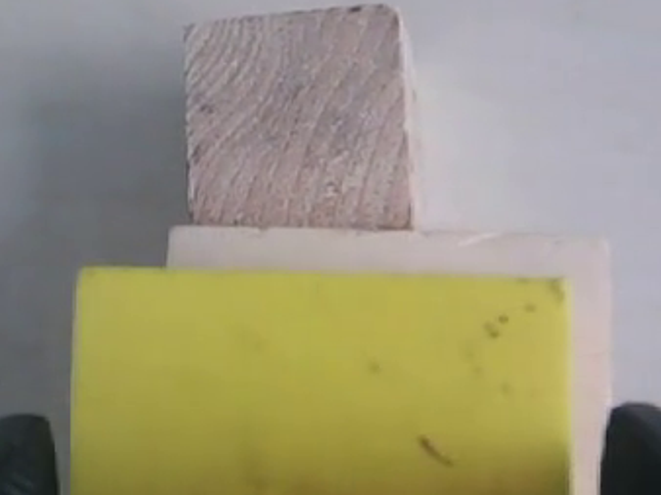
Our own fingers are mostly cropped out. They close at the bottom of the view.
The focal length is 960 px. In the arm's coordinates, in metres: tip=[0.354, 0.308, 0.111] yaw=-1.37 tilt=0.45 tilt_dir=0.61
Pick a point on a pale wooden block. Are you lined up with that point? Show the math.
Pale wooden block: pixel (296, 94)
Where the gripper would land: (329, 483)
Gap right in the image ≈ -0.023 m
Gap up in the image ≈ 0.065 m
Image right, in the arm's axes = (cos(yaw), sin(yaw)) = (cos(-1.37), sin(-1.37)) = (0.199, -0.980)
Image up, in the arm's axes = (-sin(yaw), cos(yaw)) = (0.980, 0.199)
Move = gap right × image right + gap up × image up = -0.023 × (0.199, -0.980) + 0.065 × (0.980, 0.199) = (0.059, 0.035) m
New position = tip + move = (0.354, 0.308) + (0.059, 0.035) = (0.413, 0.343) m
Length of the move = √(0.059² + 0.035²) = 0.069 m
Lined up (within 0.02 m)? 0.069 ≥ 0.02, so no
